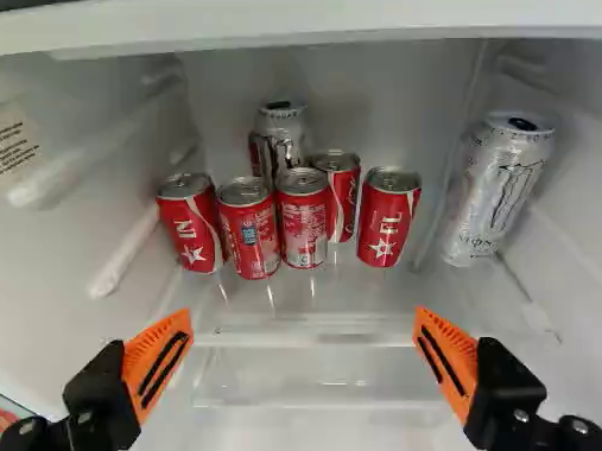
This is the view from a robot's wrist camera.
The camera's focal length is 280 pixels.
Compute the real length of the pale can at pixel 495,189.
[A] 76 millimeters
[B] 151 millimeters
Answer: [B]
What distance is the pale can at pixel 495,189 from the camera at?
[A] 255 millimeters
[B] 152 millimeters
[C] 54 millimeters
[D] 91 millimeters
Answer: [A]
How much distance lies between the silver can at pixel 280,125 and the pale can at pixel 495,189, point to point?
[A] 212 millimeters
[B] 445 millimeters
Answer: [A]
